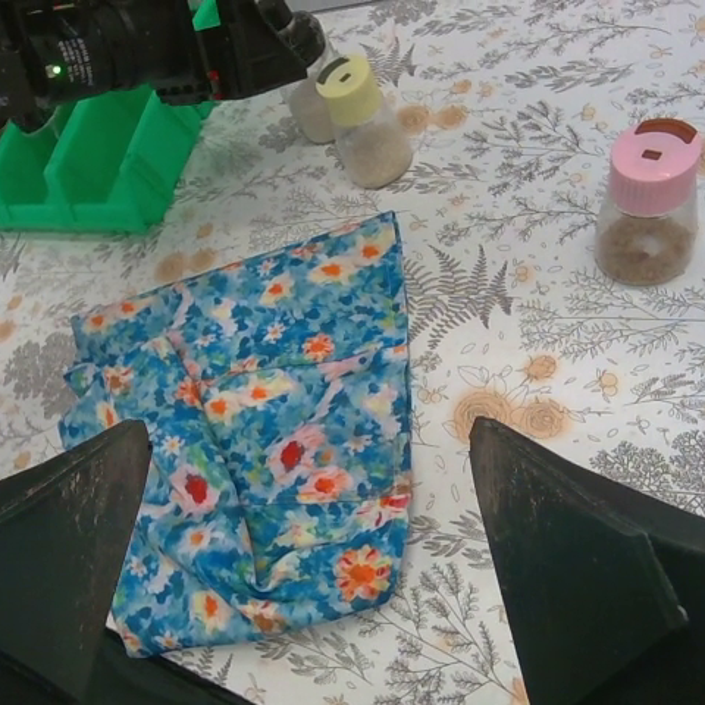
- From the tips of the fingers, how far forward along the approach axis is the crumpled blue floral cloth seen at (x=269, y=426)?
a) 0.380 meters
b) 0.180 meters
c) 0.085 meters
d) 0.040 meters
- b
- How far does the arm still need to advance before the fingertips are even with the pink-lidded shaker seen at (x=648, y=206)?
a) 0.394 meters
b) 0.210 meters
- b
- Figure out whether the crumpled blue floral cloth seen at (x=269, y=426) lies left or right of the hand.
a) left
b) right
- a
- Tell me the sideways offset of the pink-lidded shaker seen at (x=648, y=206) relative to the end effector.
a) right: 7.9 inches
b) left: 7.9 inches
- a
